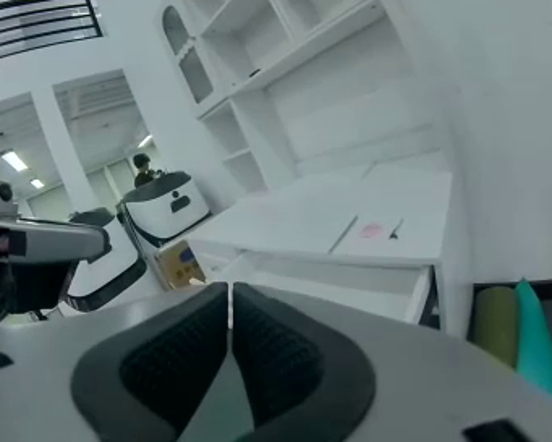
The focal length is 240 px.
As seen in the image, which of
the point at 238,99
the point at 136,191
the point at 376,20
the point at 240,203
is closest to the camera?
the point at 376,20

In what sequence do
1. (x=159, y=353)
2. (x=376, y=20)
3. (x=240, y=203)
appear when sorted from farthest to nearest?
(x=240, y=203) > (x=376, y=20) > (x=159, y=353)

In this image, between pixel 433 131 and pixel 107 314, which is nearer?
pixel 107 314

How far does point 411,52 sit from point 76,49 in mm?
2839

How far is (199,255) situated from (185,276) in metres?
0.37

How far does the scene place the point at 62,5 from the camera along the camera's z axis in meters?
1.44

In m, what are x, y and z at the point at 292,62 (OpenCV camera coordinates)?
(0.083, -0.603, 0.824)

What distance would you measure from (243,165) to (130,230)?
3.435 feet

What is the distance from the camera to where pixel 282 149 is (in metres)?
1.16

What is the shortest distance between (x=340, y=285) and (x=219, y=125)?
3.231 ft

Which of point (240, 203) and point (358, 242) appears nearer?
point (358, 242)

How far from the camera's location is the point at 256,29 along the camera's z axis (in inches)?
35.97

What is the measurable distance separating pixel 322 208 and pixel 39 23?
3408 mm

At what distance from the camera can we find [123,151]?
430.2 centimetres

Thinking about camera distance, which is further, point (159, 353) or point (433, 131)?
point (433, 131)

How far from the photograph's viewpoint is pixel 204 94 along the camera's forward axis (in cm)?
103.2

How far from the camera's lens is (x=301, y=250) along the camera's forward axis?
2.032 ft

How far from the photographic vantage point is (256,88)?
3.340ft

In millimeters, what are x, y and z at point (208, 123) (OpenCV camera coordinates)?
(-347, -499, 1162)

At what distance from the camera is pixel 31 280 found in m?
0.15

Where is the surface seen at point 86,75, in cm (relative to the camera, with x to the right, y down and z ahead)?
(-183.8, -136.3, 165.2)

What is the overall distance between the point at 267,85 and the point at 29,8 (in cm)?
314.0

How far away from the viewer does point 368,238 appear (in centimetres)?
54.9
